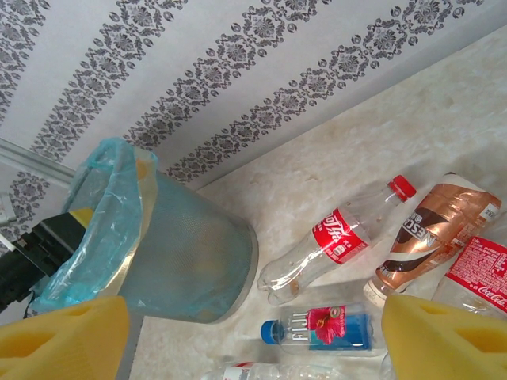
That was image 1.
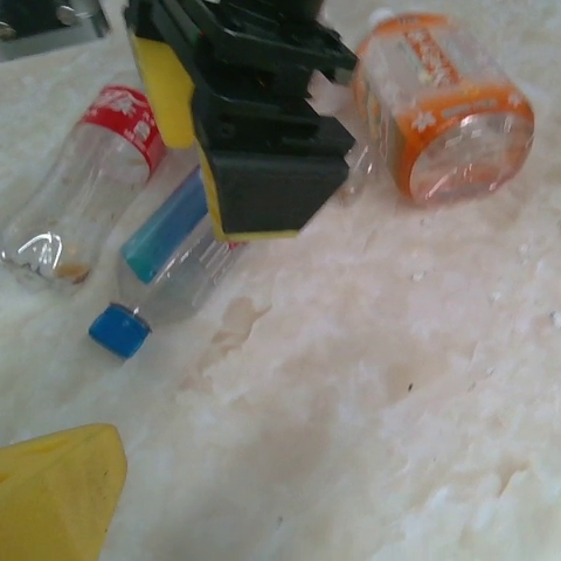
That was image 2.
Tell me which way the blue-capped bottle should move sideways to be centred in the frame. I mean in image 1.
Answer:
left
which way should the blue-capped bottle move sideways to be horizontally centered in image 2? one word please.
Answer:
right
